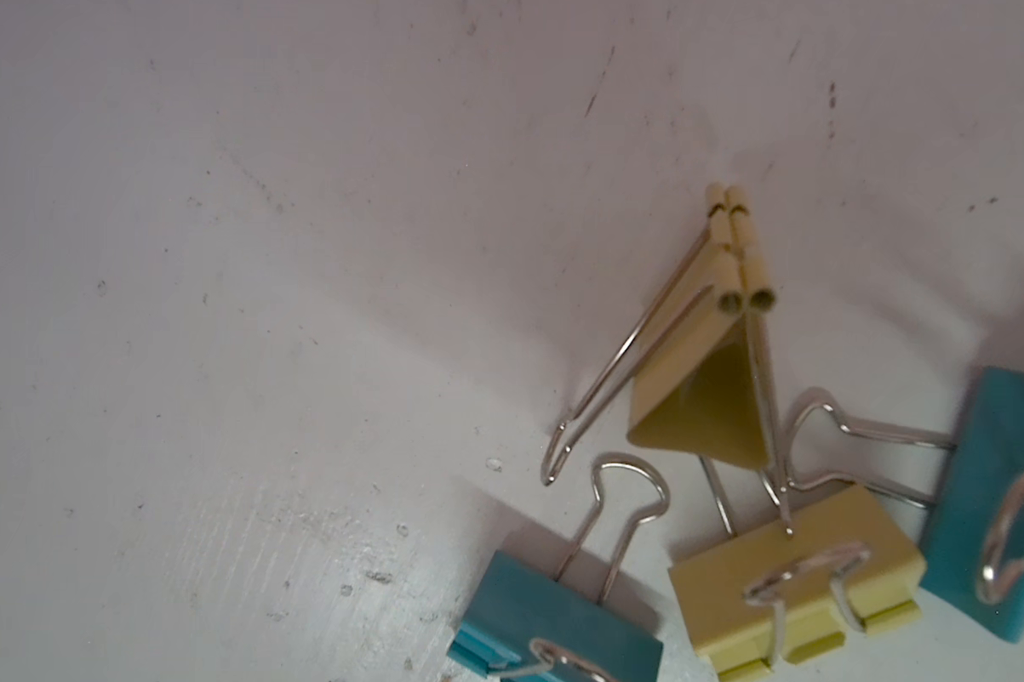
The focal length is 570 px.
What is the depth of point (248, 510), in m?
0.172
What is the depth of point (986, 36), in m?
0.123
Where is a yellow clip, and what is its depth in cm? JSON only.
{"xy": [734, 629], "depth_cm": 12.9}
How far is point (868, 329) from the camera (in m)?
0.136
